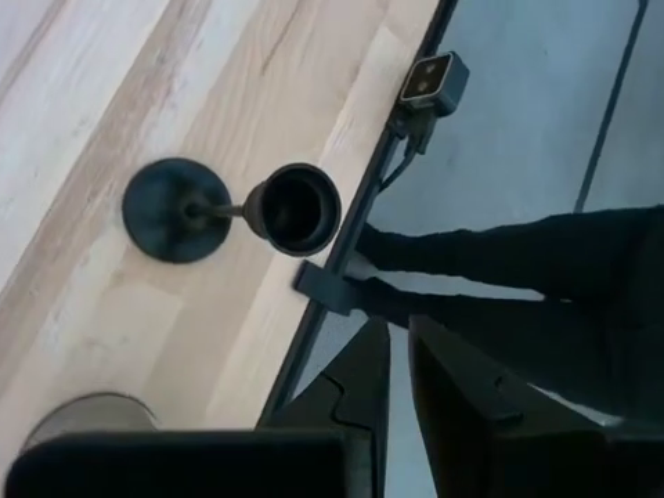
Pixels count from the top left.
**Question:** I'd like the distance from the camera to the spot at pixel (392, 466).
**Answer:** About 166.5 cm

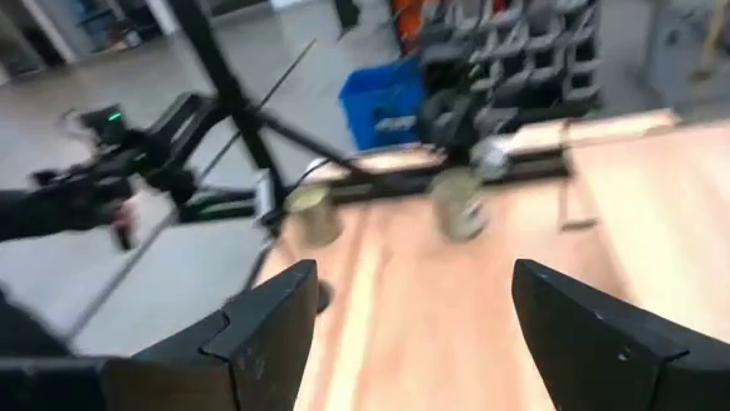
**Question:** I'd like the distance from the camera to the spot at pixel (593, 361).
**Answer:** About 7.0 cm

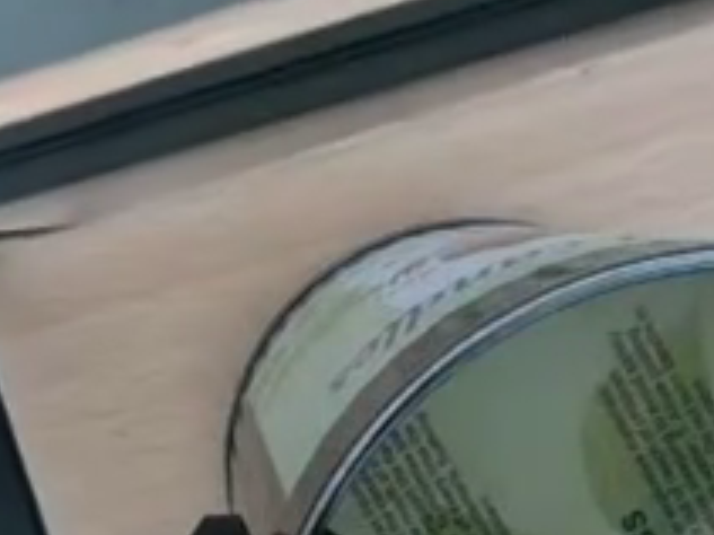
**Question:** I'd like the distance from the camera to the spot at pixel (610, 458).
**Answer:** About 13.3 cm

